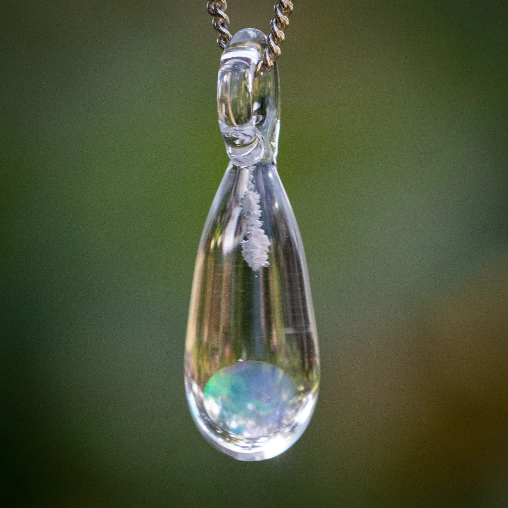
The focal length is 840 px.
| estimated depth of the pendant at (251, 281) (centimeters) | 7.4 |
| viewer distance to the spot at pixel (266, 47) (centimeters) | 7.3 |
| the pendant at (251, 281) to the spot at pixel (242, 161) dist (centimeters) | 1.1 |
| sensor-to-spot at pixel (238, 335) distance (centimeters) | 7.4 |
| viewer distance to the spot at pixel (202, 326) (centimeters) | 7.5 |
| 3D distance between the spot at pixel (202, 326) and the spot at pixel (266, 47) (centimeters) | 2.5 |
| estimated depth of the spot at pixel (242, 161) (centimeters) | 7.4 |
